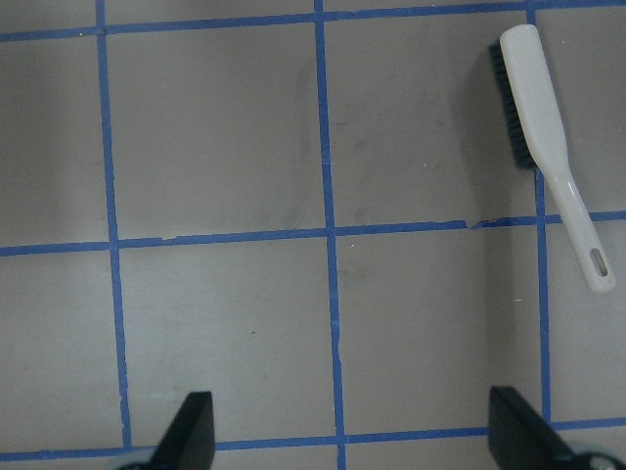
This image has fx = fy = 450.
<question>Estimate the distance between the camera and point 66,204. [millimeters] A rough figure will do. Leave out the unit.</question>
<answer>508</answer>
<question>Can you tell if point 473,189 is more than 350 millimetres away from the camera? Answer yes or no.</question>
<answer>Yes.</answer>
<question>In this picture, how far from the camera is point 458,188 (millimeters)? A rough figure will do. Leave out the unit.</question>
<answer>510</answer>
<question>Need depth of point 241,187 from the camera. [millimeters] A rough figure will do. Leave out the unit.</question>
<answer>509</answer>
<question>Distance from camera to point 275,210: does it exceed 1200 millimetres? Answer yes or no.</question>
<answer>No.</answer>
